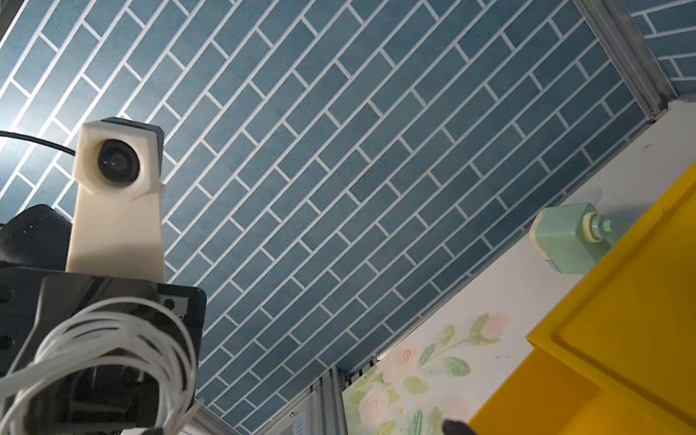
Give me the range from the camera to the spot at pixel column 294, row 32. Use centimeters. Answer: 59.7 centimetres from the camera.
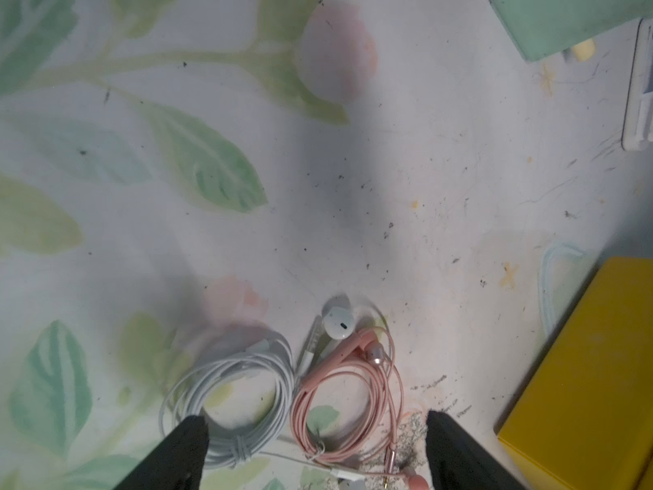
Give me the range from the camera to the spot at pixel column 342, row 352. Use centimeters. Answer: 13.7 centimetres from the camera.
